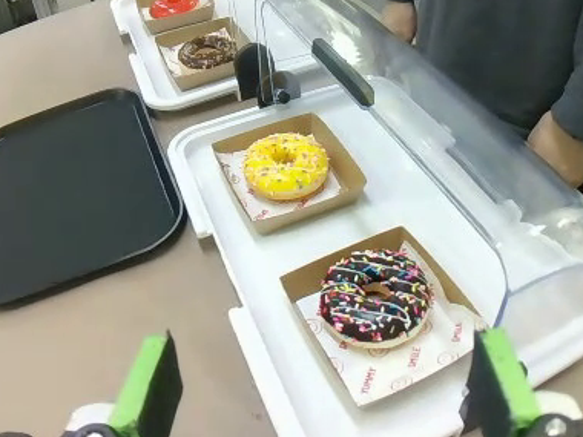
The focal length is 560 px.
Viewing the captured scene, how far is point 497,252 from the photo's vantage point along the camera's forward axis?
11.87 inches

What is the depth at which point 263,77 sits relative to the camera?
25.99 inches

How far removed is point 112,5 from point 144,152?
0.468 metres

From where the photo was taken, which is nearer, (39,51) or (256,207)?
(256,207)

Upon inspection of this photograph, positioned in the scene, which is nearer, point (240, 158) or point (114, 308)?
point (114, 308)

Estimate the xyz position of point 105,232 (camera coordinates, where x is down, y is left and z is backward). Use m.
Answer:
(0.017, 0.205, -0.587)

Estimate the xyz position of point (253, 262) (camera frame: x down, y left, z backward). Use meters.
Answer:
(0.043, 0.036, -0.531)

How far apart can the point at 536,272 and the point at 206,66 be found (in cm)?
57.8

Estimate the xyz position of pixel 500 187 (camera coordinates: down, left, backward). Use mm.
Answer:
(-19, -141, -353)

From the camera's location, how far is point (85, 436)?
0.324 feet

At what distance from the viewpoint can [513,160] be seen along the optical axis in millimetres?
369

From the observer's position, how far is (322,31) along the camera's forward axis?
0.478 metres

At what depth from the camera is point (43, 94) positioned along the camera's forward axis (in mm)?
806

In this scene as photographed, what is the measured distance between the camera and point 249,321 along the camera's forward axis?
46.5 cm

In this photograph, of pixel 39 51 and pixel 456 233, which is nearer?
pixel 456 233

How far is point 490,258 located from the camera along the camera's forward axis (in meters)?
0.512

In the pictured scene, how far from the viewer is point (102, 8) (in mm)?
1015

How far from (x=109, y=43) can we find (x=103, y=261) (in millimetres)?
504

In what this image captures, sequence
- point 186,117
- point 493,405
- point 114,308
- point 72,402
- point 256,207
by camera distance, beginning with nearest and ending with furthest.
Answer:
point 493,405
point 72,402
point 114,308
point 256,207
point 186,117

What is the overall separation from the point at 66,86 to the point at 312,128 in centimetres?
43.0

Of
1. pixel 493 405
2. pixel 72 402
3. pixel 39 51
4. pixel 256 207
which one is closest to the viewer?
pixel 493 405

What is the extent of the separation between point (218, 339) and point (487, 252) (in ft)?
0.880

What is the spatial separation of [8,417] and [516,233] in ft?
1.470
